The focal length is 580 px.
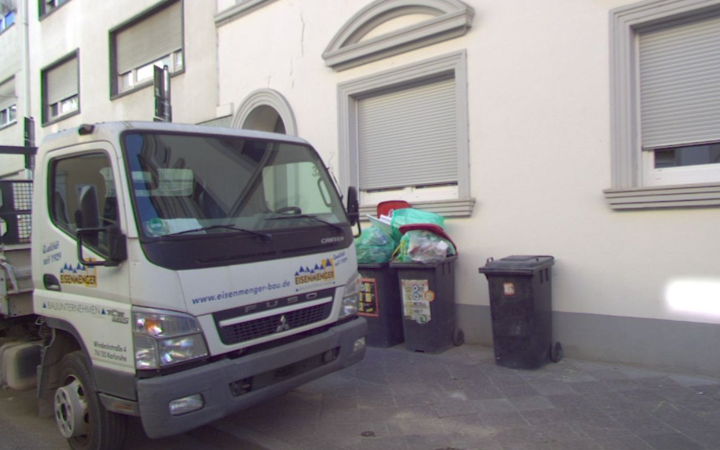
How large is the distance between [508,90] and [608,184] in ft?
4.93

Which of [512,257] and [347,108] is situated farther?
[347,108]

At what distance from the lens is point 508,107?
6189 mm

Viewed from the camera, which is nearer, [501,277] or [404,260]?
[501,277]

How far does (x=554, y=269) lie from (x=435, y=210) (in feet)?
5.30

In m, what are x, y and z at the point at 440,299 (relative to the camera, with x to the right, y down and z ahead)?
(0.86, 0.78, 6.14)

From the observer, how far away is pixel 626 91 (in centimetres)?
534

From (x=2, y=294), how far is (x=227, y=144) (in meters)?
2.08

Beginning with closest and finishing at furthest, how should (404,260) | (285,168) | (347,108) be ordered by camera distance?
1. (285,168)
2. (404,260)
3. (347,108)

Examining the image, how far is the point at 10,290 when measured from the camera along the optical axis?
451 cm

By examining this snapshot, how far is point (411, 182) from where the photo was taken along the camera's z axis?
739 centimetres

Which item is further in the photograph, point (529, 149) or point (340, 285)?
point (529, 149)

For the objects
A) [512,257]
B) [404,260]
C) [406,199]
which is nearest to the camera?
[512,257]

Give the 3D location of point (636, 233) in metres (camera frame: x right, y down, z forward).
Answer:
(2.60, 0.08, 5.28)

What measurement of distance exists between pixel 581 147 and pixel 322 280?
311 cm

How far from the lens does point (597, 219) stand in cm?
554

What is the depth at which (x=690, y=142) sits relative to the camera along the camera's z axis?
5258 mm

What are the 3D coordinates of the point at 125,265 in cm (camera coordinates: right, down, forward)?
(-132, 22, 331)

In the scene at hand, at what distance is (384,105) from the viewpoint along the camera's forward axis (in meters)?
7.69

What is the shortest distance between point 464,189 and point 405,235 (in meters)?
0.89

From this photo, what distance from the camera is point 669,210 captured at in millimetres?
5066

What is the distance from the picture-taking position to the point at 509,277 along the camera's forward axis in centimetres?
540

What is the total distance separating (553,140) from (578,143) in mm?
263
